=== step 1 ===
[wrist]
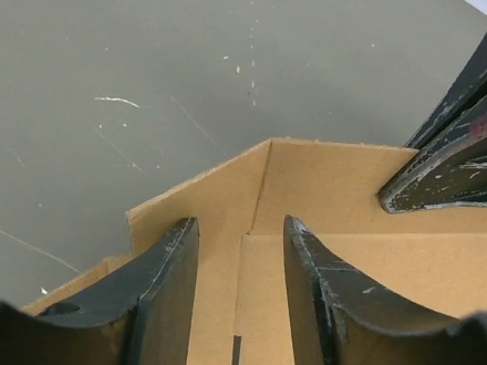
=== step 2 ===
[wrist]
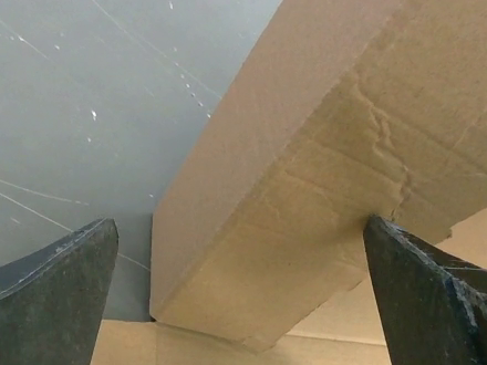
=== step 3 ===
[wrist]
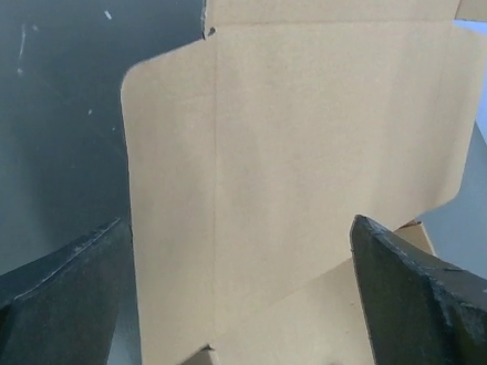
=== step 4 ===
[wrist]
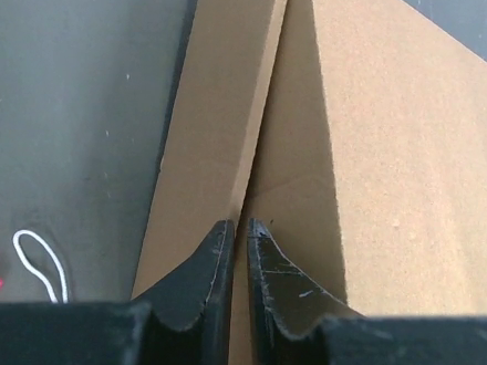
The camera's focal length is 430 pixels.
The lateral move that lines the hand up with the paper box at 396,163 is six centimetres to the right.
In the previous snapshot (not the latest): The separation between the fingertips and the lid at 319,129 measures fourteen centimetres.
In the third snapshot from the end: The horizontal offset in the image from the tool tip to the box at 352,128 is three centimetres to the right.
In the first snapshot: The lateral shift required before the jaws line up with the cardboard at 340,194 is four centimetres to the right.
